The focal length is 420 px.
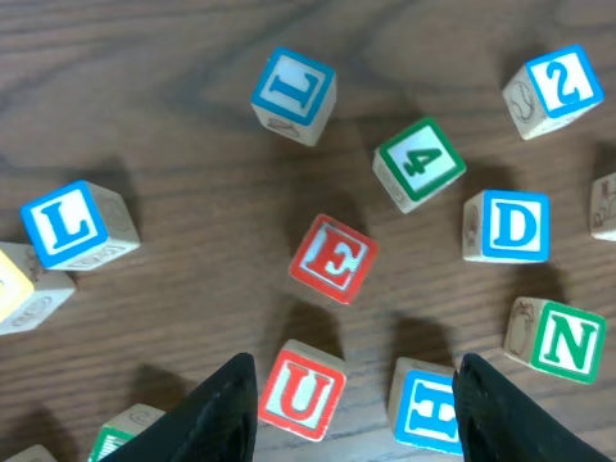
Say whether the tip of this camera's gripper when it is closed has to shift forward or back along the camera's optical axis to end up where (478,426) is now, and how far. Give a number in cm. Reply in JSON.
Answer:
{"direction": "back", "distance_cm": 2.7}

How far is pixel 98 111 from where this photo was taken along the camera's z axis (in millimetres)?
227

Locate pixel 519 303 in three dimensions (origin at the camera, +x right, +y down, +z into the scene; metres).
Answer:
(0.103, 0.035, 0.193)

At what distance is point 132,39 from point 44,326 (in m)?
0.153

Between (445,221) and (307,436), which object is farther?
(445,221)

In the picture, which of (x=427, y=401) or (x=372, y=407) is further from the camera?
(x=372, y=407)

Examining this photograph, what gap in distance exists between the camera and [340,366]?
7.29 inches

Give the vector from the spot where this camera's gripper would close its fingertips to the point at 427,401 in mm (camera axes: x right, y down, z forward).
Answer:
(41, 37, 74)

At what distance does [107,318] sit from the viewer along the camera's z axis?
0.214 meters

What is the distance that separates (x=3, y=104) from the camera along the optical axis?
23.1 cm

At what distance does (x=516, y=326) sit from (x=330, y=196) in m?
0.110

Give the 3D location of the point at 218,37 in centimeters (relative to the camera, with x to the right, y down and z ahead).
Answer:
(-4.7, -10.3, 22.7)

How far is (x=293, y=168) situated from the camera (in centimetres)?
21.6

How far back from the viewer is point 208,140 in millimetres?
221

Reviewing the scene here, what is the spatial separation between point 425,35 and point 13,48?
0.715ft

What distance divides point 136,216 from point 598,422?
252mm

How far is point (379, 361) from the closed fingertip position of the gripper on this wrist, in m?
0.114

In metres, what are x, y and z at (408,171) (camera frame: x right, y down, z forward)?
(0.045, -0.026, 0.181)

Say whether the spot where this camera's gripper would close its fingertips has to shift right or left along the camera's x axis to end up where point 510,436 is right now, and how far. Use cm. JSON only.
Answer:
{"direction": "right", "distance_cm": 2.0}

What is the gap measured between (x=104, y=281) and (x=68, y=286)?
15 millimetres

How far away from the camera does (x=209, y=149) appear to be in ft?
0.723

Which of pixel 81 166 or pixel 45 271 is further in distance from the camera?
pixel 81 166

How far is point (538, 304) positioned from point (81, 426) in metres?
0.220

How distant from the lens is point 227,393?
0.261 feet

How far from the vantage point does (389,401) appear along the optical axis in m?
0.193
